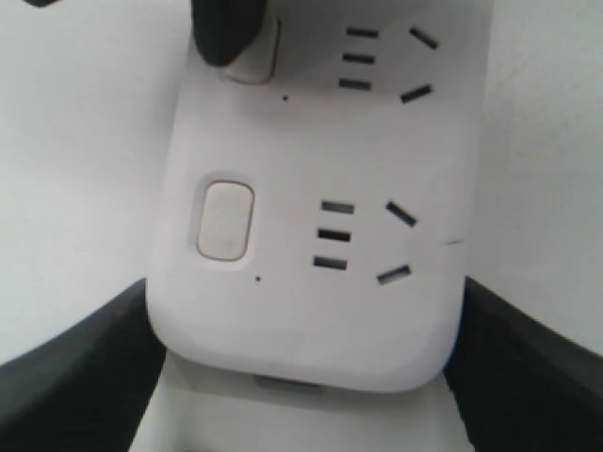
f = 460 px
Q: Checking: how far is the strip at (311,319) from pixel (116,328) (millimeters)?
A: about 39 millimeters
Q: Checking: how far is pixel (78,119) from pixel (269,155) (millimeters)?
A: about 70 millimeters
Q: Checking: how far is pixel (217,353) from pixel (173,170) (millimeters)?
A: about 40 millimeters
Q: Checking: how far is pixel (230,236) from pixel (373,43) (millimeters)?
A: about 54 millimeters
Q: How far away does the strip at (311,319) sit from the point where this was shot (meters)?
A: about 0.10 meters
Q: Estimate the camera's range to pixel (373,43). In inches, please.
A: about 4 inches
